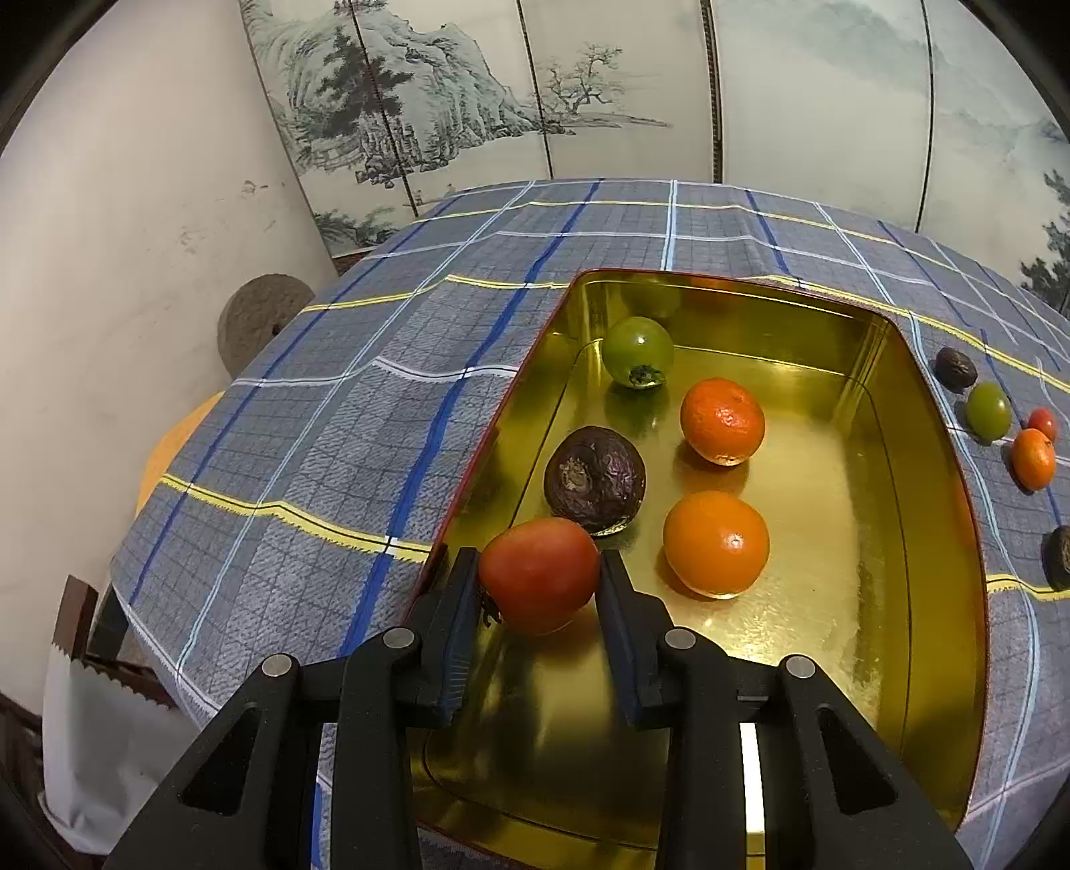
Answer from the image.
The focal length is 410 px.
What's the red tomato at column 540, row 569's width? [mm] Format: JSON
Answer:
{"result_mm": 30}
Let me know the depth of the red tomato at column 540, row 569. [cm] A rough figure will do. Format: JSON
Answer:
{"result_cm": 10}
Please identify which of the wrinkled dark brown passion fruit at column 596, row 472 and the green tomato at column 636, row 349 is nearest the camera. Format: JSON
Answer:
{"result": "wrinkled dark brown passion fruit"}
